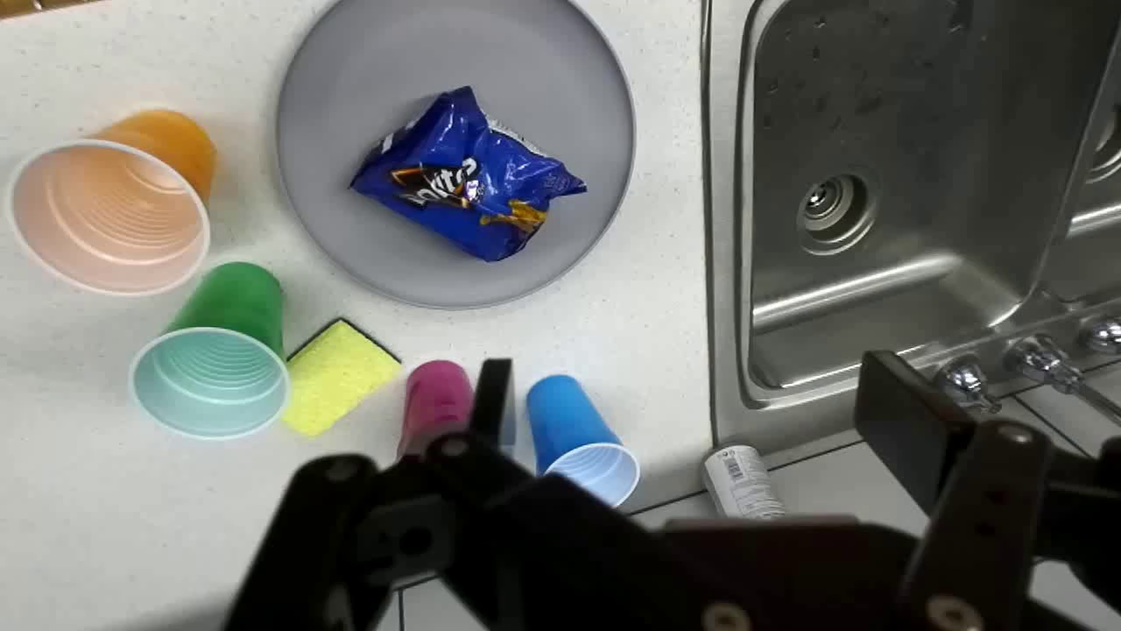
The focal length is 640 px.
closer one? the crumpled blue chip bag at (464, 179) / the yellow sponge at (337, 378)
The crumpled blue chip bag
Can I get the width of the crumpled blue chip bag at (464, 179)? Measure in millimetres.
123mm
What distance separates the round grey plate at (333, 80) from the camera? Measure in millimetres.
437mm
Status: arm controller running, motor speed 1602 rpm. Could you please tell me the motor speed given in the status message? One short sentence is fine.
The motor speed is 1602 rpm.
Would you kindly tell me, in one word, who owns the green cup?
Unknown
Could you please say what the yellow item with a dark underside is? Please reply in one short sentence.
It is a sponge.
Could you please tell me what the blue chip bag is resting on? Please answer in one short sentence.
The blue chip bag is resting on a round grey plate.
